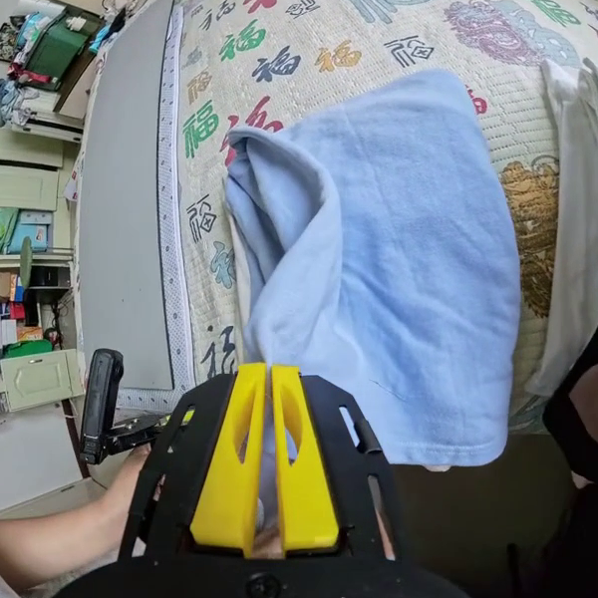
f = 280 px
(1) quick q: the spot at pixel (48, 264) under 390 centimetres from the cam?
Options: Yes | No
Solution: Yes
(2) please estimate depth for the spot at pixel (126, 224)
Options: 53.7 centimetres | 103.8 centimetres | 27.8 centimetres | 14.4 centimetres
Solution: 53.7 centimetres
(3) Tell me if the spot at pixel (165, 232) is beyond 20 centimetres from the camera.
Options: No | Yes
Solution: Yes
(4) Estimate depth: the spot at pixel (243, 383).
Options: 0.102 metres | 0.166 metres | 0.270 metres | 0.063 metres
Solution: 0.102 metres
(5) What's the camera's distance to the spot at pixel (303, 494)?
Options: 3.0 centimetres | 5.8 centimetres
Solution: 5.8 centimetres
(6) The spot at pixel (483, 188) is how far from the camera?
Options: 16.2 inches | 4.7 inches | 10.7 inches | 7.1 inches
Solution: 7.1 inches
